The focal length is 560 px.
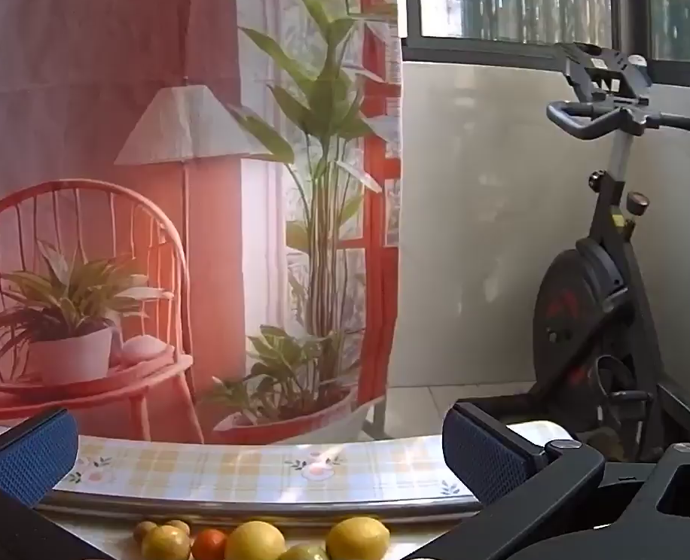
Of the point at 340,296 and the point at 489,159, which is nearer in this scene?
the point at 340,296

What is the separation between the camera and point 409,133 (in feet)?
4.866

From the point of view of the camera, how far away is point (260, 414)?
3.668ft

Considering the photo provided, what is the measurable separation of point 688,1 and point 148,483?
1.750 meters

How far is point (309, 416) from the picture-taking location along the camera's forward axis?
46.65 inches

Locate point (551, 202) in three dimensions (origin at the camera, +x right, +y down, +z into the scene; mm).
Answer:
(617, -224, 1580)

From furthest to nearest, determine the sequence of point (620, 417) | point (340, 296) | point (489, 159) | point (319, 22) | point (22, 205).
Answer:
point (489, 159) → point (340, 296) → point (319, 22) → point (620, 417) → point (22, 205)

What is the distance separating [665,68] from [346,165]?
1.105m

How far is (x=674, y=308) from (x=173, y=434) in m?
1.222

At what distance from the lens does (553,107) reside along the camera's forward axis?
104.8 cm

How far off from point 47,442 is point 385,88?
3.533 ft

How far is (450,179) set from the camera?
153.5cm

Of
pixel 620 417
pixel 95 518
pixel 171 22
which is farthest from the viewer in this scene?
pixel 620 417

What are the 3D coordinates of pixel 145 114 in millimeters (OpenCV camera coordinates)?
(-299, -255, 793)

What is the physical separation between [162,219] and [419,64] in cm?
90.7

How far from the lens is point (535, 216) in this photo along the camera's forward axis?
159.2 cm

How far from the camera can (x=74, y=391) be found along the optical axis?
839 mm

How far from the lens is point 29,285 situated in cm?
75.1

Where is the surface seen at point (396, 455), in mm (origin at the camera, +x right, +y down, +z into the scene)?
(69, 218, 683)

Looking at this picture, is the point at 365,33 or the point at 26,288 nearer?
the point at 26,288

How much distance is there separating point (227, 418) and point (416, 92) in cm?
97.0

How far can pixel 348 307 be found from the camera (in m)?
1.172
